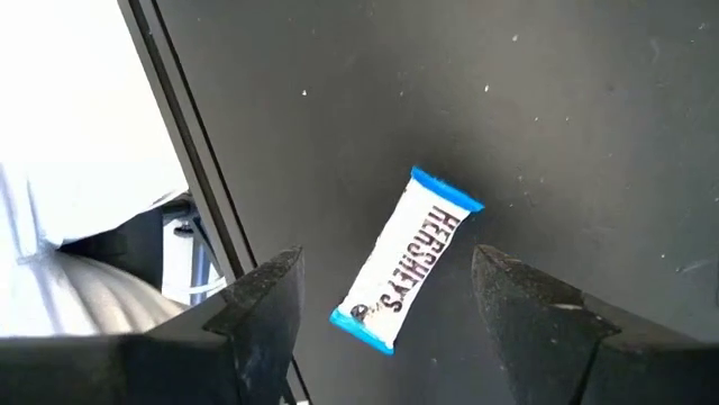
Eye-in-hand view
In the real scene, the blue bar at (407, 259) and the surface at (460, 69) are separated by 3.4 inches, point to point.
The range from the camera to the surface at (249, 132) is 7.2 inches.
By my estimate, the blue bar at (407, 259) is 6.1 inches from the camera.
The surface at (365, 240) has a depth from the camera of 6.9 inches.
From the camera's viewpoint, the farther of the surface at (325, 340) and the surface at (460, 69) is the surface at (325, 340).
Seen from the camera, the surface at (401, 109) lies at a depth of 6.5 inches.
From the lens, the surface at (267, 137) is about 7.2 inches away.
